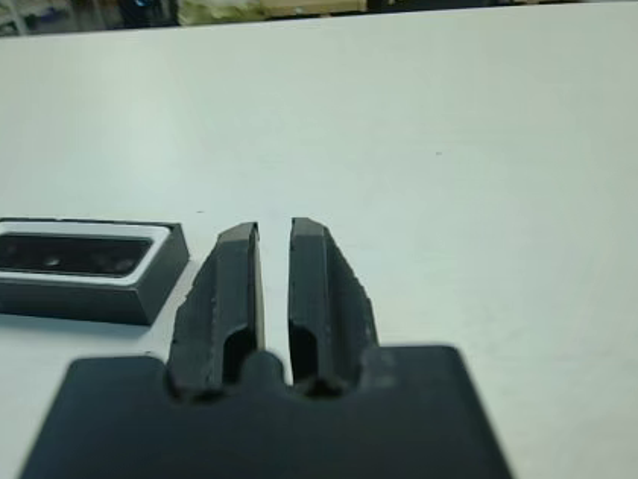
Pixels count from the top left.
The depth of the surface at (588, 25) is 19.6 inches.
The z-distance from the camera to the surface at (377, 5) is 87.9 inches.
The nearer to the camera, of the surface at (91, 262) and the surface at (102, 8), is the surface at (91, 262).
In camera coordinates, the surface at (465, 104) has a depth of 14.0 inches.
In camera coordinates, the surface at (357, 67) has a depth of 17.7 inches.
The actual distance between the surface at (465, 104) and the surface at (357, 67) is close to 5.4 inches.
